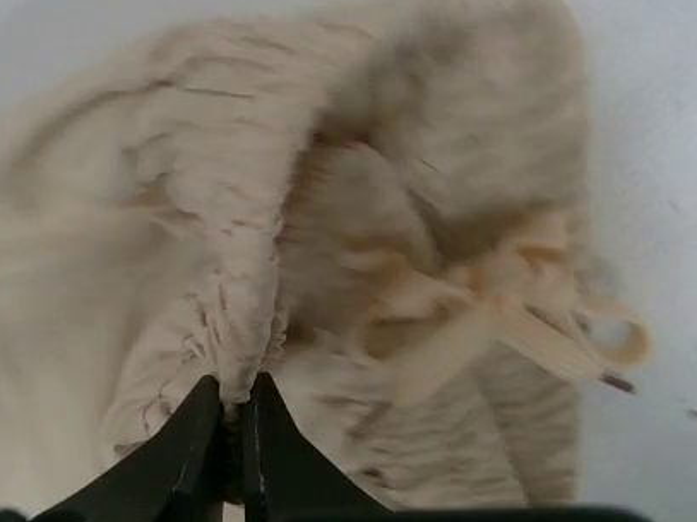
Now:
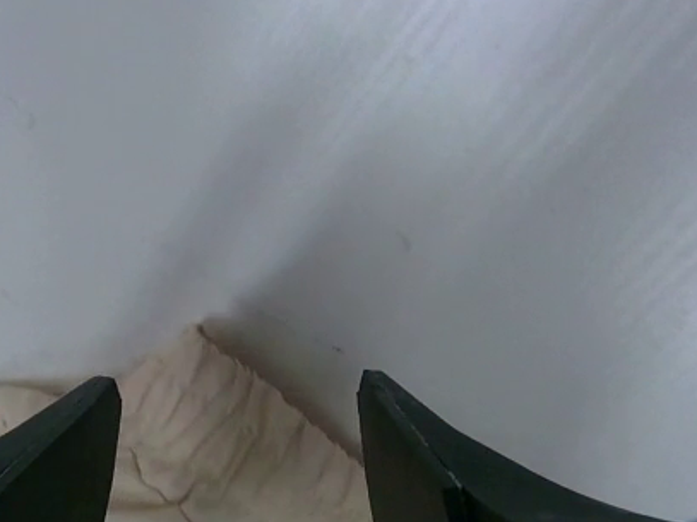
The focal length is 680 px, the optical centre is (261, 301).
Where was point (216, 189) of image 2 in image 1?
out of view
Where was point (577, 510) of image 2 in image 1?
on the gripper
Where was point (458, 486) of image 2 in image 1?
on the gripper
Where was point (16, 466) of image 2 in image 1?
on the gripper
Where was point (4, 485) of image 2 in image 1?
on the gripper
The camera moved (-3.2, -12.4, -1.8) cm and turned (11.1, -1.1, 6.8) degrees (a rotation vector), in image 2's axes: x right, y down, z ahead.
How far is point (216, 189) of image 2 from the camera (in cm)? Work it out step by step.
Same point in image 1: out of view, so can't triangulate
Estimated depth: about 18.8 cm
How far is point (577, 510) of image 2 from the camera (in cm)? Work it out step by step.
Same point in image 1: it moves with the camera, so can't triangulate
Estimated depth: about 7.3 cm
